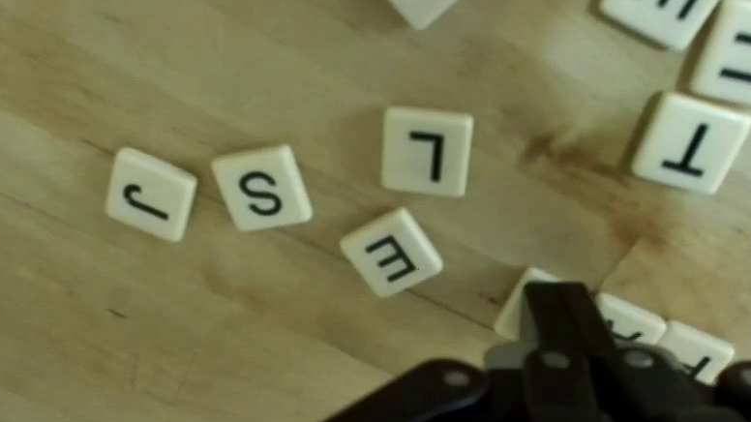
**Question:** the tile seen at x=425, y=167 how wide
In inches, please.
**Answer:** 0.7 in

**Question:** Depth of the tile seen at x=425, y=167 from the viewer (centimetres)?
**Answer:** 15.5 cm

